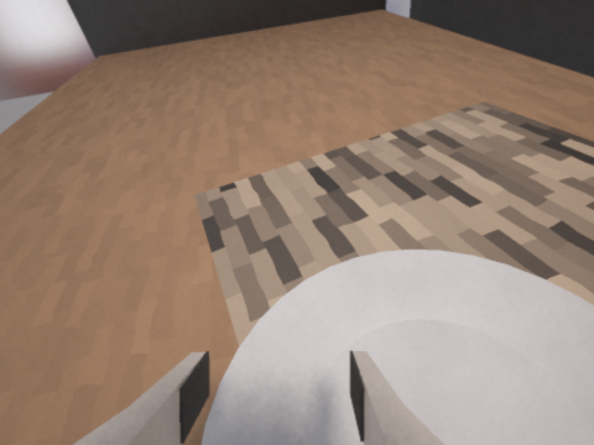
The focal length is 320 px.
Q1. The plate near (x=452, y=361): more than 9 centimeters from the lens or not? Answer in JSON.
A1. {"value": true}

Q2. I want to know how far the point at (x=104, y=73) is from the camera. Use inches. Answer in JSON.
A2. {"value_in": 31.3}

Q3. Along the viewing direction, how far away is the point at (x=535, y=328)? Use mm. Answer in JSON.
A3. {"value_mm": 169}

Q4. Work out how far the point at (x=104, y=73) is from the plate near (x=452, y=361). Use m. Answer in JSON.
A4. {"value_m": 0.939}

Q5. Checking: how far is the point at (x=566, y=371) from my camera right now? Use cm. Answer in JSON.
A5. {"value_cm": 15.3}

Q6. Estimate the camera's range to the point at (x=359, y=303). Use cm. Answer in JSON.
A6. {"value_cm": 19.6}

